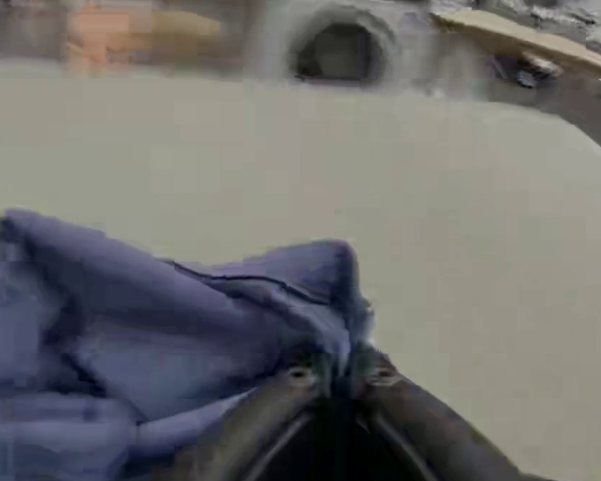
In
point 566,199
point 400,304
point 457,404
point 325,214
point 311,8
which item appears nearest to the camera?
point 457,404

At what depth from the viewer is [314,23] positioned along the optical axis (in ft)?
4.147

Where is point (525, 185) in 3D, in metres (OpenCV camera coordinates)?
(0.417, -0.091, 0.675)

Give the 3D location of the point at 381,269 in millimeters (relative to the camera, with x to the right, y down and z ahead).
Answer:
(91, 34, 456)

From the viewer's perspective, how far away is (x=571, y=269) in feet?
1.638

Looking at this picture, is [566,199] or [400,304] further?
[566,199]

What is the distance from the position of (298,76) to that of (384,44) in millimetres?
346

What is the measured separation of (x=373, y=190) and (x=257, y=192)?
0.557 feet

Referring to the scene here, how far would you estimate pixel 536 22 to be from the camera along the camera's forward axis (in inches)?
134.72

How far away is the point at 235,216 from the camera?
1.596ft

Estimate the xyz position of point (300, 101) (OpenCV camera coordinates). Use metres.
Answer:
(-0.002, -0.290, 0.816)

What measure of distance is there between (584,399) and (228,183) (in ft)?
1.635

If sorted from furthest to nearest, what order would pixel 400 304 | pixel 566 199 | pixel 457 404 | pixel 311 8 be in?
pixel 311 8 > pixel 566 199 > pixel 400 304 > pixel 457 404

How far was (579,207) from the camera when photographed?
2.111 ft

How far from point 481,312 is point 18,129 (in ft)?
2.322

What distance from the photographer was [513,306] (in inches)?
17.03

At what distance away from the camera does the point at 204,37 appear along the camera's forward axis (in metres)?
1.488

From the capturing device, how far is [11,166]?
46.8 cm

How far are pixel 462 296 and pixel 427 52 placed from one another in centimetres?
133.1

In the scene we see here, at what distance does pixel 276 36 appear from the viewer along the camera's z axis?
1282mm

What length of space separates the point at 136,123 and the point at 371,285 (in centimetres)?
46.5
